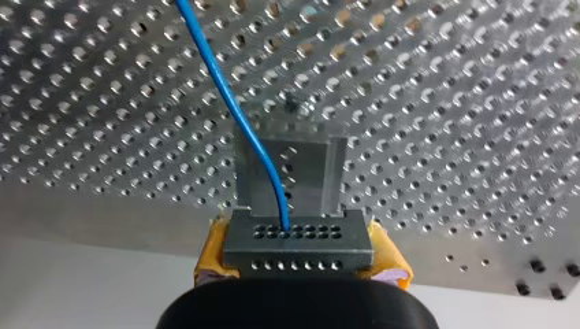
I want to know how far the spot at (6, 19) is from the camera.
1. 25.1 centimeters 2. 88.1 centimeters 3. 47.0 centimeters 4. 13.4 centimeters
1
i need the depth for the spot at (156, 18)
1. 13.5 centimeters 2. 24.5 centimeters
2
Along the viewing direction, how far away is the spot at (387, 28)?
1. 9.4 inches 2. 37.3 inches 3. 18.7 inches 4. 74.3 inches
1
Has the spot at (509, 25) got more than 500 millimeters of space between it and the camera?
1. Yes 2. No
2
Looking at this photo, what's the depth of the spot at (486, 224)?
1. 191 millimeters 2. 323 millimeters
2
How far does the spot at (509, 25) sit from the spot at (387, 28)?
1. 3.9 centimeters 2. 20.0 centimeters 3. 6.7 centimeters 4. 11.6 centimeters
3
